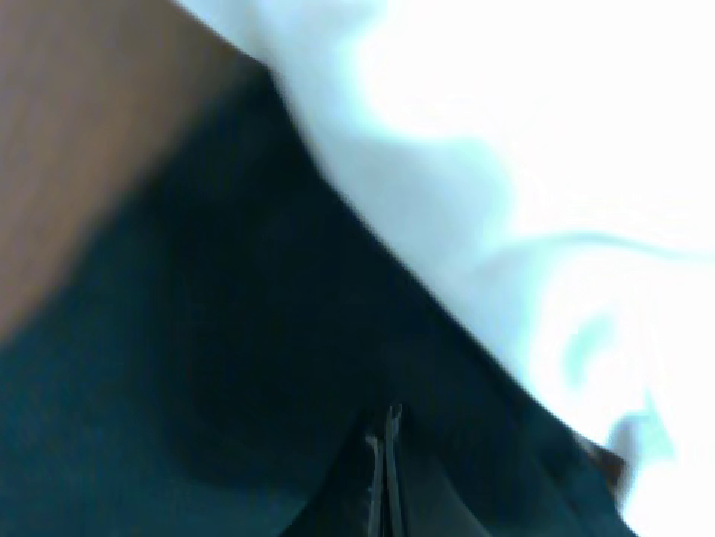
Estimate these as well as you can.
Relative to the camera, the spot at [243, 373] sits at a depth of 11 centimeters.
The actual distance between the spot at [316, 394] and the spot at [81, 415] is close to 6 centimeters.
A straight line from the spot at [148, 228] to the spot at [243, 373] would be 4 centimeters long.
